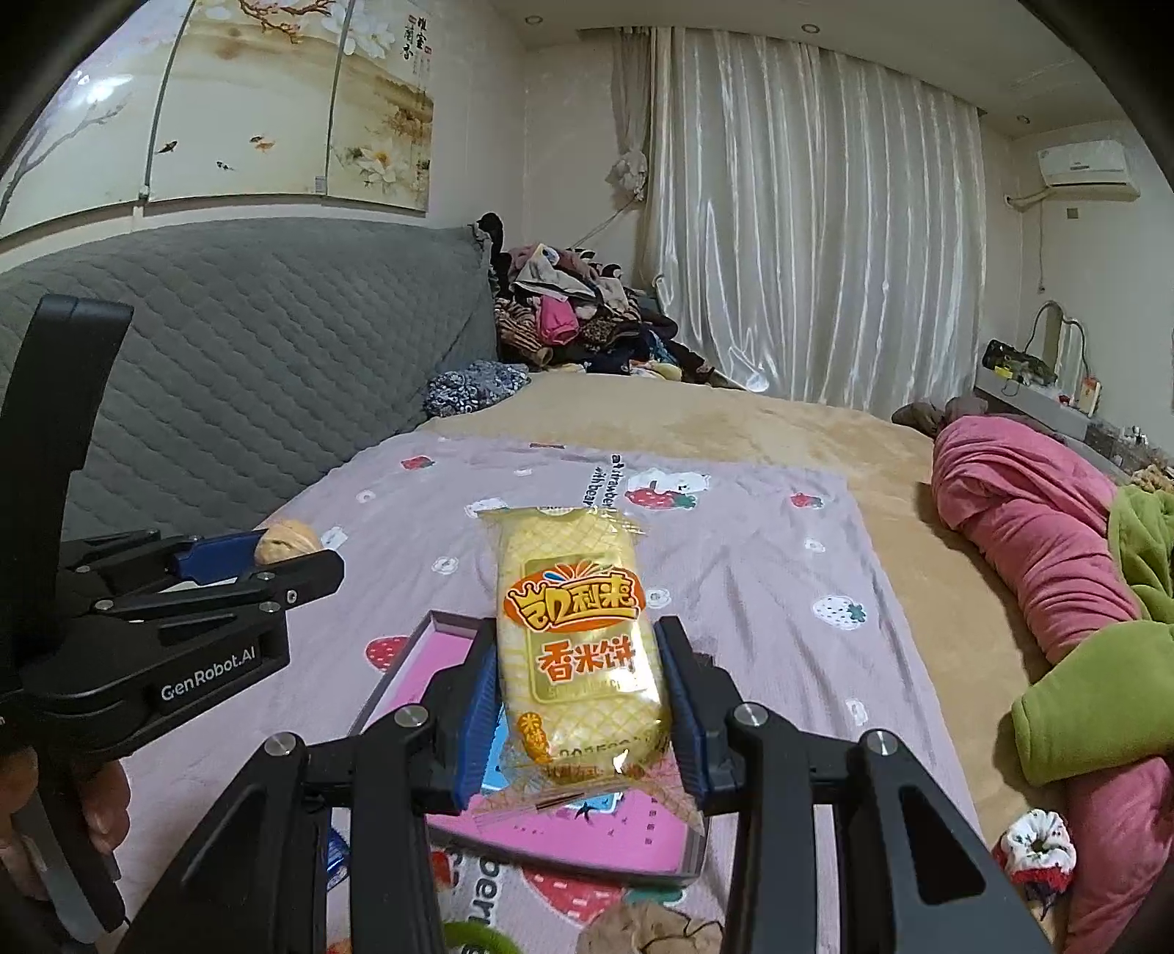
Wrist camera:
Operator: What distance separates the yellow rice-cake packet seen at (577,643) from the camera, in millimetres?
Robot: It's 101 millimetres away.
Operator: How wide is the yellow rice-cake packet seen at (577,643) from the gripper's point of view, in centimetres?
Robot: I'd estimate 3.7 centimetres.
